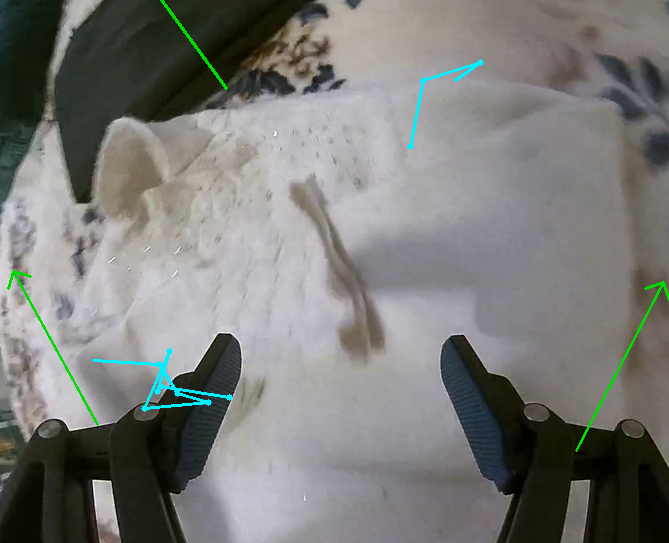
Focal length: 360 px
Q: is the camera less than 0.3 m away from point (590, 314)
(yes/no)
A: Yes
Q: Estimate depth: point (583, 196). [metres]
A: Close to 0.126 m.
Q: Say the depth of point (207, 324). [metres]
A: 0.214 m or so.
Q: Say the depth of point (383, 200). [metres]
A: 0.152 m.
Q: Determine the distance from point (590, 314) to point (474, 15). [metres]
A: Roughly 0.168 m.
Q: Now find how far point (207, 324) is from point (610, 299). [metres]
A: Looks like 0.220 m.
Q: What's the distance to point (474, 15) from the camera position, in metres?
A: I'd say 0.154 m.
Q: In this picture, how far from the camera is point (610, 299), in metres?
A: The depth is 0.125 m.
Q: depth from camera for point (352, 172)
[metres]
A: 0.158 m from the camera.
